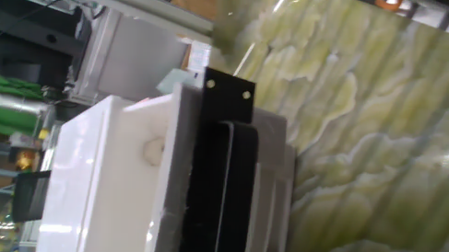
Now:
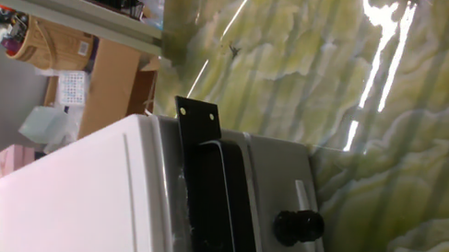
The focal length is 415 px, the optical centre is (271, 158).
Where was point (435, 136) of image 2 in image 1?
[386, 162]
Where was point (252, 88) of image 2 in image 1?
[273, 85]
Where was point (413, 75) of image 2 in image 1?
[385, 99]
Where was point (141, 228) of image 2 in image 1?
[94, 184]
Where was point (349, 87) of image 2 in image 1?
[337, 100]
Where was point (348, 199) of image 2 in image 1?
[312, 203]
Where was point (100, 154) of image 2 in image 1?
[92, 123]
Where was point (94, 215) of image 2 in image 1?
[82, 168]
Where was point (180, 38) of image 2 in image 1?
[229, 31]
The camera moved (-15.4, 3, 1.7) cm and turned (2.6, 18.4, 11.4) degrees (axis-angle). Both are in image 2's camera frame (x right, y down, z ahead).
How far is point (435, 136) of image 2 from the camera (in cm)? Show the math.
In image 1: (386, 162)
Lens distortion: small
Corrected for the turn = (386, 162) rotated by (-2.6, -18.4, -11.4) degrees = (251, 171)
Parallax in x = 251 - 435 = -184 px
Pixels from centre = 251 - 271 = -20 px
Depth = (focal length · move right - pixels from centre · move ahead) / parallax = (415 · (-15.4) - (-20) · 1.7) / (-184) = (-6391 - (-34)) / (-184) = -6357 / (-184) = 34.5 cm
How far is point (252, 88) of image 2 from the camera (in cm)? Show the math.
In image 1: (273, 85)
Lens distortion: small
Corrected for the turn = (273, 85) rotated by (-2.6, -18.4, -11.4) degrees = (123, 116)
Parallax in x = 123 - 252 = -129 px
Pixels from centre = 123 - 271 = -148 px
Depth = (focal length · move right - pixels from centre · move ahead) / parallax = (415 · (-15.4) - (-148) · 1.7) / (-129) = (-6391 - (-251.6)) / (-129) = -6139.4 / (-129) = 47.6 cm
